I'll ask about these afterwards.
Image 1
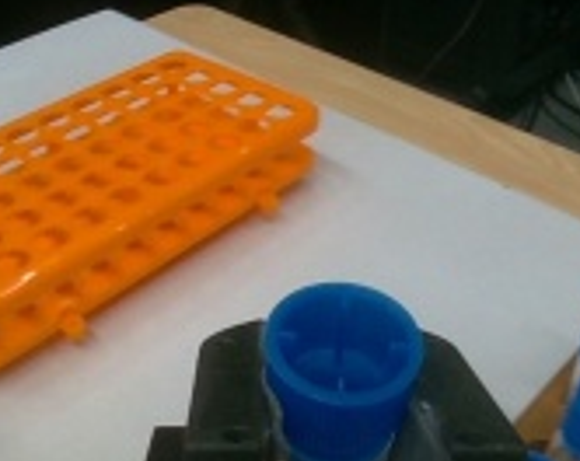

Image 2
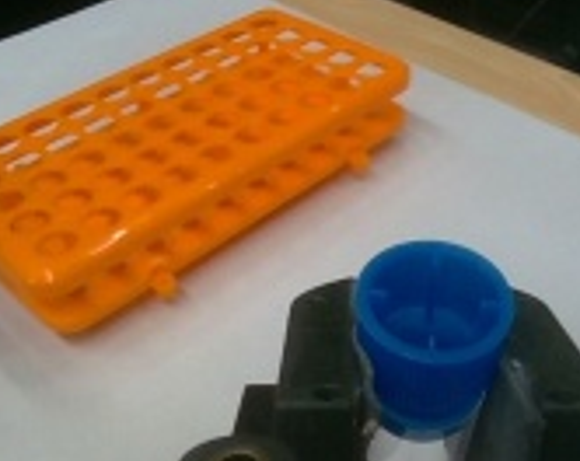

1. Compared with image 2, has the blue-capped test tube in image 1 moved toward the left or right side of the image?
left
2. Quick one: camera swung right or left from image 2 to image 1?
right
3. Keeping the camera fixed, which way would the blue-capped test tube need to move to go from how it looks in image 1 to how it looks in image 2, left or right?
right
